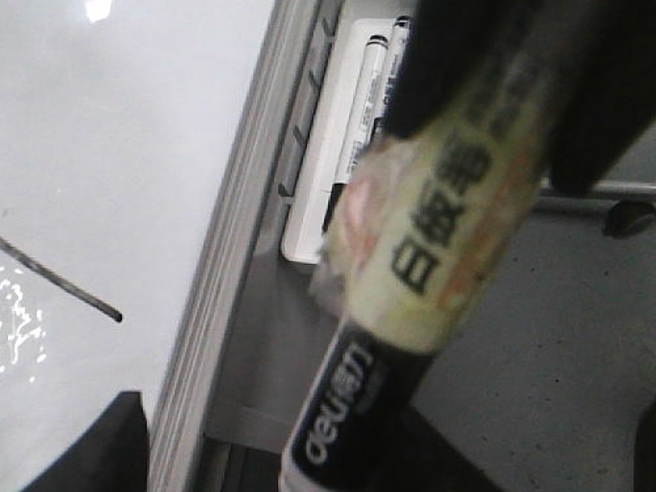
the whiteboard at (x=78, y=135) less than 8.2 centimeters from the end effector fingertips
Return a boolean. False
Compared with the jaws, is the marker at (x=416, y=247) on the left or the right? Right.
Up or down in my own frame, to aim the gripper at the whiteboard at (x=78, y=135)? Up.
